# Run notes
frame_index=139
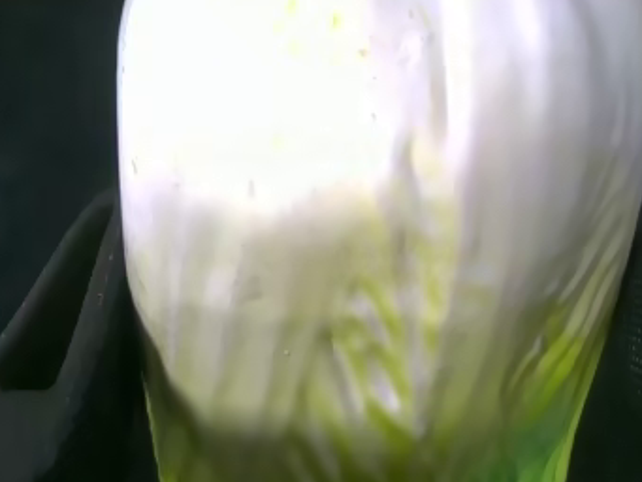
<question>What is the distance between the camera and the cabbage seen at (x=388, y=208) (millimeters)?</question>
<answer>Approximately 75 mm.</answer>
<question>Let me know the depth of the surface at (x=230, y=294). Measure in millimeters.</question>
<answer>Approximately 80 mm.</answer>
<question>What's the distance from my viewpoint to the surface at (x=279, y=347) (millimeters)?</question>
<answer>Approximately 80 mm.</answer>
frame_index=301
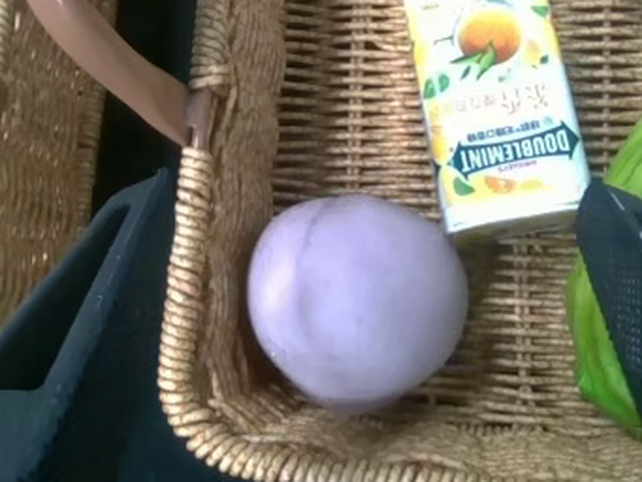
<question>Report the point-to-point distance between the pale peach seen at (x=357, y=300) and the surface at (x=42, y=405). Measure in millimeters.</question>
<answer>Approximately 105 mm.</answer>
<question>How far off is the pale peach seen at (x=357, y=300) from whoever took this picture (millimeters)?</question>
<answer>Approximately 170 mm.</answer>
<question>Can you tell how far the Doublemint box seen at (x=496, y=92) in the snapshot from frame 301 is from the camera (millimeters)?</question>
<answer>Approximately 175 mm.</answer>
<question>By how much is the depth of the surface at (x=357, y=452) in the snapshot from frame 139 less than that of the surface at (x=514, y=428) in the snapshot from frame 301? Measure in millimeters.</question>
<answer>121 mm.</answer>
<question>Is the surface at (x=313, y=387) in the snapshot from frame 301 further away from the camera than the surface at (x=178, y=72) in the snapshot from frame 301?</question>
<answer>No.</answer>
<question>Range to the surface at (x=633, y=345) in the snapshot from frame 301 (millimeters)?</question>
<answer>Approximately 105 mm.</answer>
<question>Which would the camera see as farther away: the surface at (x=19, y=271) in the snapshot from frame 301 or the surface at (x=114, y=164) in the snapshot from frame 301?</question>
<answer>The surface at (x=114, y=164) in the snapshot from frame 301.</answer>
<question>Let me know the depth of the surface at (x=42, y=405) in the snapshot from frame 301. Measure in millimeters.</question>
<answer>Approximately 74 mm.</answer>
